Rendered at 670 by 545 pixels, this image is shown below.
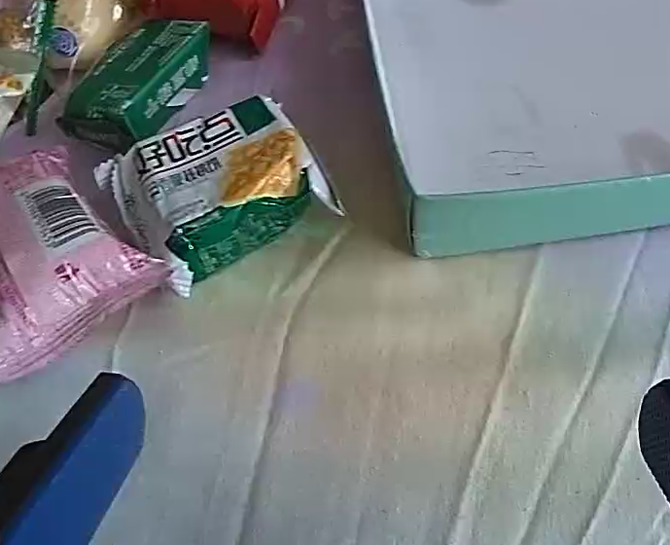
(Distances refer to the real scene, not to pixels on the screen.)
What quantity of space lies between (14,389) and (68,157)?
0.110 m

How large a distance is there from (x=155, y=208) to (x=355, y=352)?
81 millimetres

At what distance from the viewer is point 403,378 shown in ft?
0.576

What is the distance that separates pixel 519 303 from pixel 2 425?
177 mm

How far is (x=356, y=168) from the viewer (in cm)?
22.8

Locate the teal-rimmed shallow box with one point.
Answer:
(668,199)

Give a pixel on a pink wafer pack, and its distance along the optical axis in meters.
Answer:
[50, 256], 0.172 meters

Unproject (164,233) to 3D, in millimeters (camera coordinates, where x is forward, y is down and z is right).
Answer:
(189, -12, -55)

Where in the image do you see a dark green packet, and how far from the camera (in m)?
(139, 82), 0.235 m

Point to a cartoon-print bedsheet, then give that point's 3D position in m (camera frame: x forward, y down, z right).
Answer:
(376, 393), at (0.173, 0.036, 0.012)

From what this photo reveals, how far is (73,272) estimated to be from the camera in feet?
0.569

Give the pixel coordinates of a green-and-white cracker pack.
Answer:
(221, 185)

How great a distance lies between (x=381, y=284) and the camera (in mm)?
196

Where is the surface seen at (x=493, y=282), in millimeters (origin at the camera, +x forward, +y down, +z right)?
(192, 4, 52)

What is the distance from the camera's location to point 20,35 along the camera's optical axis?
0.250 meters

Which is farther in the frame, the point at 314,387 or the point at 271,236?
the point at 271,236

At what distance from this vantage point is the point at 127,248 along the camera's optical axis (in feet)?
0.598

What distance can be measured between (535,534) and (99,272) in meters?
0.147

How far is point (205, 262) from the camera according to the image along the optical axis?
0.198 m

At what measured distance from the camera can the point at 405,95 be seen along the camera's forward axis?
0.813 feet

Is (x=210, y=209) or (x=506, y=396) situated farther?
(x=210, y=209)

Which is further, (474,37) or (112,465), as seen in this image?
(474,37)
